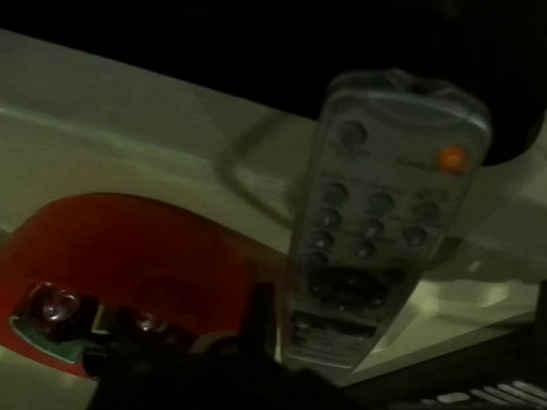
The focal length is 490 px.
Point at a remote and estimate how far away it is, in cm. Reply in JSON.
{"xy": [397, 199], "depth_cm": 13.7}
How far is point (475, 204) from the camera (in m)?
0.190
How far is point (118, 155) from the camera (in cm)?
17.3
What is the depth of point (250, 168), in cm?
17.4
